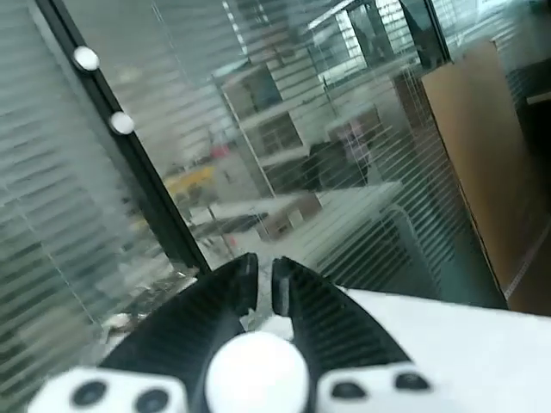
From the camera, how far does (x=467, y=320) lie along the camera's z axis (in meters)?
0.477

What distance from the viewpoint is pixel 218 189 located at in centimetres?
80.2

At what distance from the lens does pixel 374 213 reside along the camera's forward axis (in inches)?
41.48

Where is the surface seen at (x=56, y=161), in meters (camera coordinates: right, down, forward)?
(-0.379, -0.075, 0.643)

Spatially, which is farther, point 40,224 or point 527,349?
point 40,224

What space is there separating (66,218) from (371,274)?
73.0 centimetres

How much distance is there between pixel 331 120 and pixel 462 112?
21.53 inches

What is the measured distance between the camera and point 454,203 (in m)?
1.263

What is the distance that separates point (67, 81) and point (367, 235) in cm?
75.4

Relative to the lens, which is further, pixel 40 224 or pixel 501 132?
pixel 501 132

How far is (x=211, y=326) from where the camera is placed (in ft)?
0.323

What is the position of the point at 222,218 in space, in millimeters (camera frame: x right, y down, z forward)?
(-132, 25, 805)

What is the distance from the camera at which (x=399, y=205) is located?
1.112 m

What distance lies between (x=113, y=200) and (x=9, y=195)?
14.8 centimetres

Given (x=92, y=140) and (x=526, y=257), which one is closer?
(x=92, y=140)

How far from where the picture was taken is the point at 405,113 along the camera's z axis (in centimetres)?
112.7

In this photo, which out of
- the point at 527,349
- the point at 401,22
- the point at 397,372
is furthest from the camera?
the point at 401,22

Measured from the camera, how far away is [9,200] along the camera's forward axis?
1.957ft

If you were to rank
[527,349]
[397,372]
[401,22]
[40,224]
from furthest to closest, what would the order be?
[401,22]
[40,224]
[527,349]
[397,372]

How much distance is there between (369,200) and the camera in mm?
1044

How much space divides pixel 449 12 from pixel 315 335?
4.704 ft

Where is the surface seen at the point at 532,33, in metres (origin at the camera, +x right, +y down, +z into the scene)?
(0.996, -0.703, 1.565)

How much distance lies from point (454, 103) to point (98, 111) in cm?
103.9
